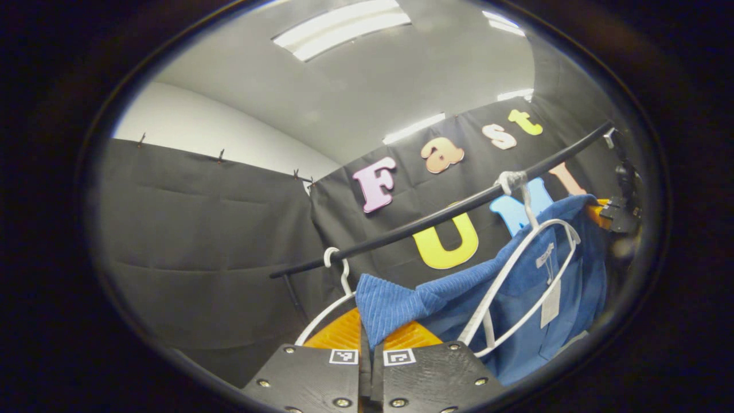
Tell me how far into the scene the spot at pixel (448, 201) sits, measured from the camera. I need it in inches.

34.8

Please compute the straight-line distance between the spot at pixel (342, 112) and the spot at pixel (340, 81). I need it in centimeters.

53.9

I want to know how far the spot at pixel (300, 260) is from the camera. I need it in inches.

36.9

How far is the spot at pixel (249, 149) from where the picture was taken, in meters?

1.470

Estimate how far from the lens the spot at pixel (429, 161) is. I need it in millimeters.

1033

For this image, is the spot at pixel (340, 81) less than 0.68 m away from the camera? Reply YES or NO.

NO

